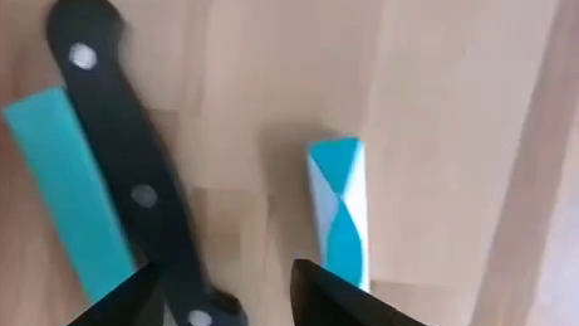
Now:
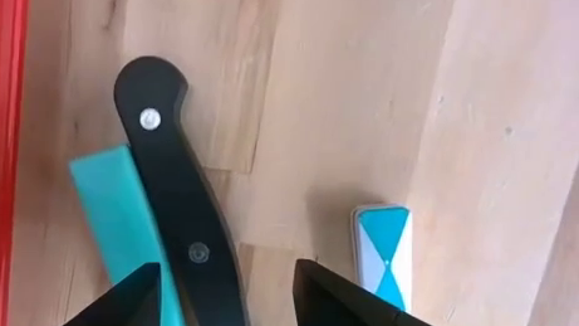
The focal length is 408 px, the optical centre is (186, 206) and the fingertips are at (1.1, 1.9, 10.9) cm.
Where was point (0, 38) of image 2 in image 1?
out of view
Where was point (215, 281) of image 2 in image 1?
[165, 227]
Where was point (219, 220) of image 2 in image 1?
[165, 163]
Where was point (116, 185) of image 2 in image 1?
[55, 130]
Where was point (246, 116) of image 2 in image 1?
[189, 55]
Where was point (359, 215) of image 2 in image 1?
[308, 148]
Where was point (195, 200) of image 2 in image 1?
[139, 144]
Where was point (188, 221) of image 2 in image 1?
[132, 165]
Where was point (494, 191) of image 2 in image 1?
[448, 118]
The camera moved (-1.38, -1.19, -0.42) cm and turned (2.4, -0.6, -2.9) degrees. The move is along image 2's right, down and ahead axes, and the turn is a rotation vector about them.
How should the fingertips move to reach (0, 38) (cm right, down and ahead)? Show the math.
Match in image 1: out of view, so can't triangulate
Estimated depth ≈ 10.5 cm
Right of the camera = (x − centre x) × depth / focal length = (0 − 186) × 10.5 / 408 = -4.8 cm
Down from the camera = (y − centre y) × depth / focal length = (38 − 206) × 10.5 / 408 = -4.3 cm
From the fingertips = (right, down, depth) − fingertips = (-4.8, -4.3, 10.5) − (1.1, 1.9, 10.9) = (-5.9, -6.2, -0.4) cm
If I closed now, would that point be between the fingertips? no
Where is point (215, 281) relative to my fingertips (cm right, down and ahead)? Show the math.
Match in image 1: (165, 227)
Lens distortion: small
With the camera's turn undone = (165, 227) rotated by (-2.4, 0.6, 2.9) degrees = (168, 243)
Disparity in x = 168 − 215 = -47 px
Pixels from centre = 168 − 186 = -18 px
Depth = (focal length × move right − pixels from centre × move ahead) / disparity = (408 × (-1.38) − (-18) × (-0.42)) / (-47) = (-563.04 − 7.56) / (-47) = -570.6 / (-47) = 12.1 cm
Right of the camera = (x − centre x) × depth / focal length = (215 − 186) × 12.1 / 408 = 0.9 cm
Down from the camera = (y − centre y) × depth / focal length = (281 − 206) × 12.1 / 408 = 2.2 cm
From the fingertips = (right, down, depth) − fingertips = (0.9, 2.2, 12.1) − (1.1, 1.9, 10.9) = (-0.2, 0.3, 1.2) cm
If I closed now, would that point be between the fingertips? maybe
